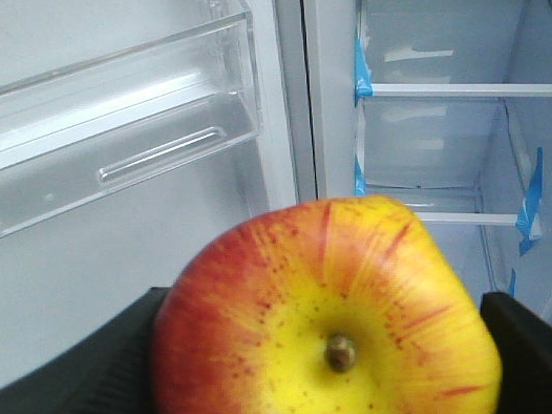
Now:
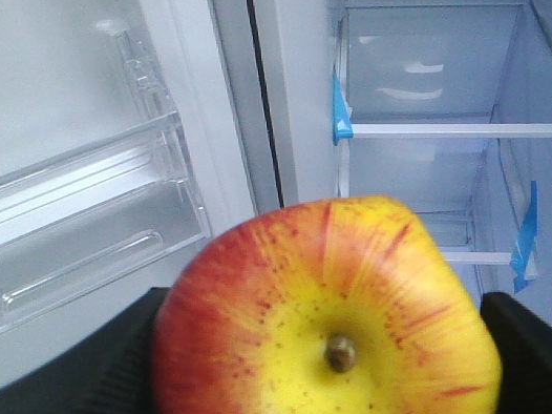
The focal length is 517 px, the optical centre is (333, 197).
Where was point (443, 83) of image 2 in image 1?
[455, 58]
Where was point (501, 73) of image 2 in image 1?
[510, 48]
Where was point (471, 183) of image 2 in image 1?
[479, 158]
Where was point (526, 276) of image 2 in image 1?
[531, 236]
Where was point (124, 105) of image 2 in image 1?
[191, 25]
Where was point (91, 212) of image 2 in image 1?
[163, 115]
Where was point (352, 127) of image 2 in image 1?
[371, 86]
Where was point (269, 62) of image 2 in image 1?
[308, 2]
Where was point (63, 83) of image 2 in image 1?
[145, 1]
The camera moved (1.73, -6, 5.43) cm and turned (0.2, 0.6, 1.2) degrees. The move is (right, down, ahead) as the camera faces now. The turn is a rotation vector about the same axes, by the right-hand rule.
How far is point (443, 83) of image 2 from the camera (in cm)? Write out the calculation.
Match in image 1: (455, 58)
Lens distortion: small
Corrected for the turn = (455, 58) rotated by (-0.2, -0.6, -1.2) degrees = (446, 58)
Disparity in y = 58 - 83 = -25 px
Pixels from centre = 58 - 197 = -139 px
Depth = (focal length * move down - pixels from centre * move ahead) / disparity = (517 * (-6) - (-139) * 5.43) / (-25) = (-3102 - (-754.77)) / (-25) = -2347.23 / (-25) = 93.9 cm
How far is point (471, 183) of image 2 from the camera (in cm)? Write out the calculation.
Match in image 1: (479, 158)
Lens distortion: small
Corrected for the turn = (479, 158) rotated by (-0.2, -0.6, -1.2) degrees = (472, 157)
Disparity in y = 157 - 183 = -26 px
Pixels from centre = 157 - 197 = -40 px
Depth = (focal length * move down - pixels from centre * move ahead) / disparity = (517 * (-6) - (-40) * 5.43) / (-26) = (-3102 - (-217.2)) / (-26) = -2884.8 / (-26) = 111.0 cm
